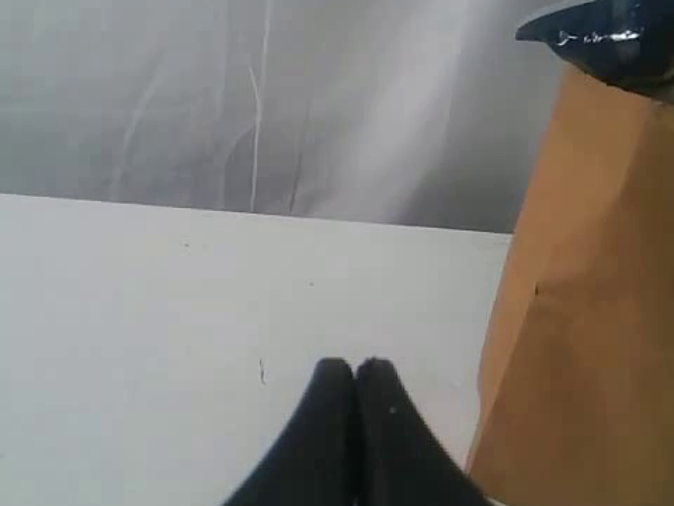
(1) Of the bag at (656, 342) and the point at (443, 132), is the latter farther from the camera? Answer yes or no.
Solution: Yes
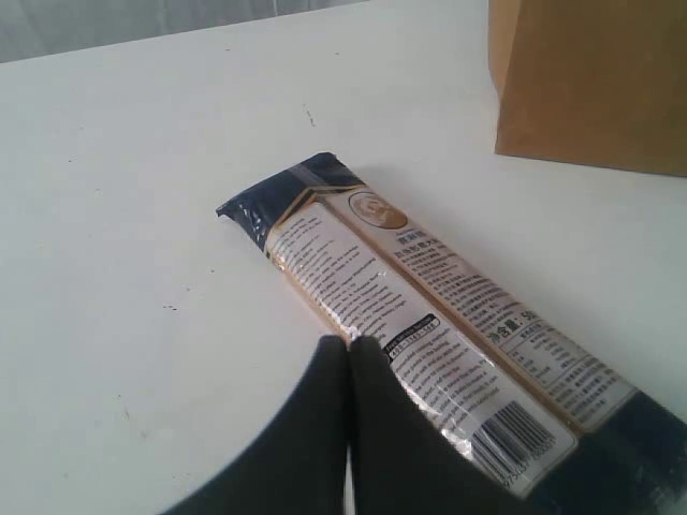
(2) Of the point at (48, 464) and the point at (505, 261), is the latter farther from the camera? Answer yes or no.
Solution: Yes
